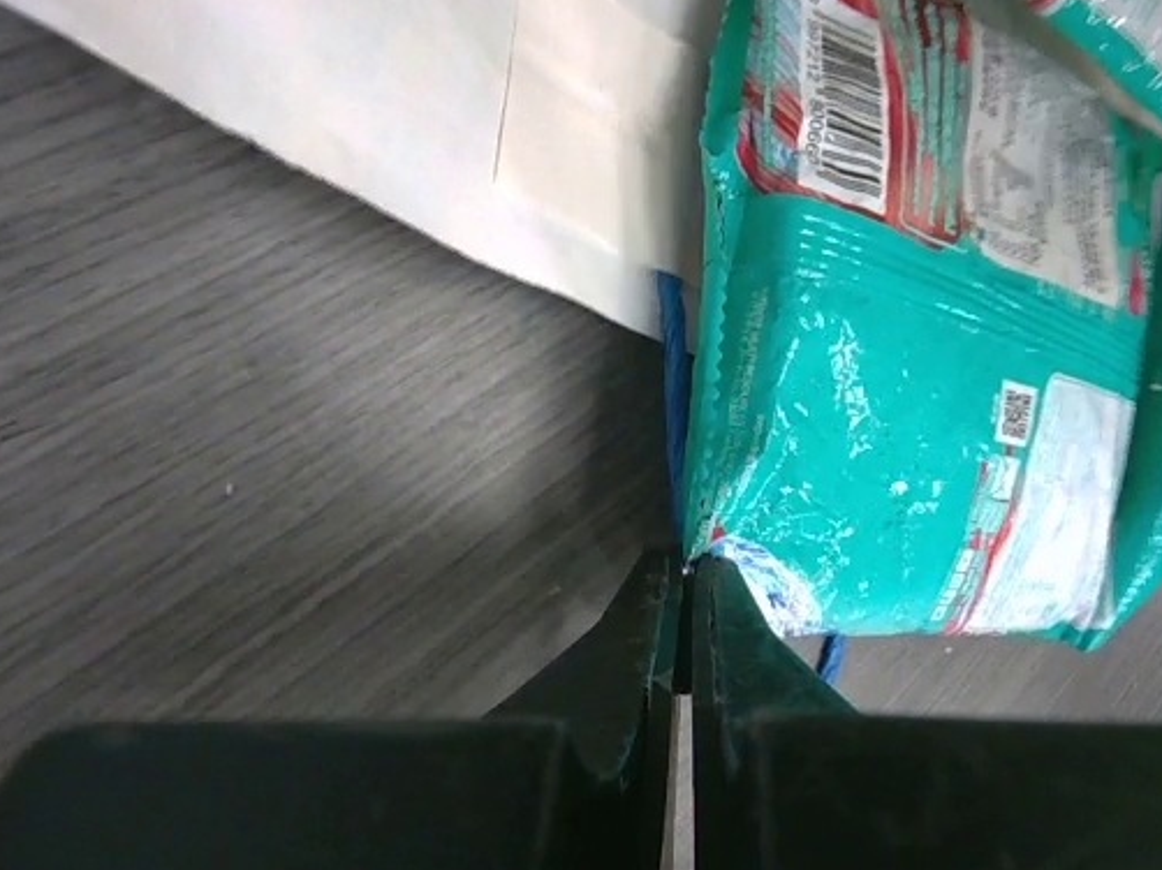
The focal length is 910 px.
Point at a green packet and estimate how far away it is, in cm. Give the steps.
Pixel: (952, 288)
Edges: (904, 630), (976, 22)
Apparent size = √((976 - 904)² + (630 - 22)²) = 612 px
Actual size ≈ 11.6 cm
Depth = focal length · actual size / apparent size = 910 · 11.6 / 612 = 17.2 cm
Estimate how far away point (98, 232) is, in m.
0.111
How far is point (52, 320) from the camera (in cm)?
10.9
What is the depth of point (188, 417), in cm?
11.9
